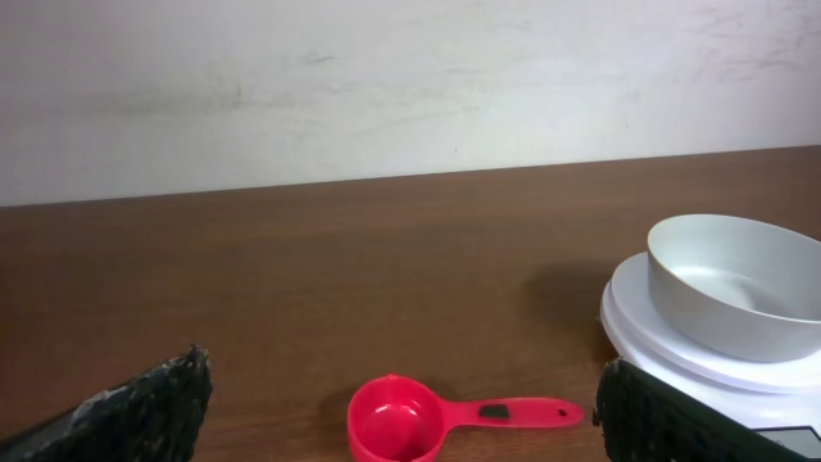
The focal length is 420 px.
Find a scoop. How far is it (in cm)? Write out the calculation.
Position in the image: (403, 419)
Edge pixels: (348, 418), (581, 418)
Span in the image = 581 - 348 = 233 px
Physical span ≈ 14.9 cm
Depth = focal length · physical span / span in the image = 420 · 14.9 / 233 = 26.9 cm
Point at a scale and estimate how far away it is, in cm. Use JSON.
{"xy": [765, 393], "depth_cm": 25.2}
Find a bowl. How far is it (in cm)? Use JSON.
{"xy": [734, 281], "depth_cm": 31.5}
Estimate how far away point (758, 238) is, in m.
0.30
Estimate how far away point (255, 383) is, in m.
0.30
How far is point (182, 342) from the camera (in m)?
0.34
